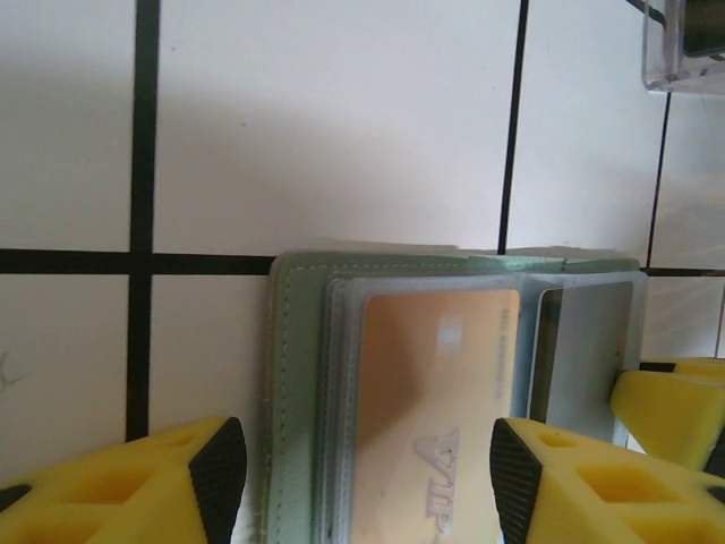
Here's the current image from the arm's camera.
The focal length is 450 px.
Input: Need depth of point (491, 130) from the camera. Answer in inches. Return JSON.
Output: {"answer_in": 5.0}
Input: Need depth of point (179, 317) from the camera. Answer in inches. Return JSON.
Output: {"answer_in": 3.4}
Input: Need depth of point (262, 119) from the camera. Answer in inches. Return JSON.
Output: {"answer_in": 3.5}
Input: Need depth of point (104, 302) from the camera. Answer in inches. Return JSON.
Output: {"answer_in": 3.1}
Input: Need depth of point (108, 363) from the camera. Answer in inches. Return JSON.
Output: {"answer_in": 3.1}
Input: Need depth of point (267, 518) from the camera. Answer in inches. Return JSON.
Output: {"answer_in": 3.7}
